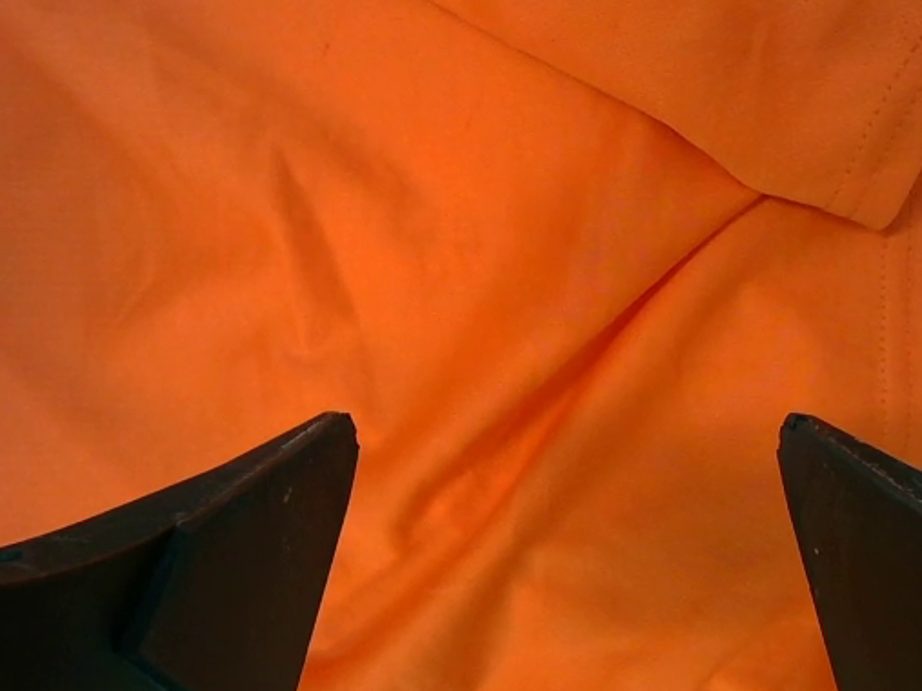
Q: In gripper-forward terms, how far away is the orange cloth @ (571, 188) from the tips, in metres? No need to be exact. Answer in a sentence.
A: Measured along the approach axis, the fingertips are short of the orange cloth @ (571, 188) by 0.09 metres.
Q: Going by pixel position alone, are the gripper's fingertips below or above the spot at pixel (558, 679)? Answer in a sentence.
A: In the photo, the gripper's fingertips are above the spot at pixel (558, 679).
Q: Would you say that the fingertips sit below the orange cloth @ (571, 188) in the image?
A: Yes.
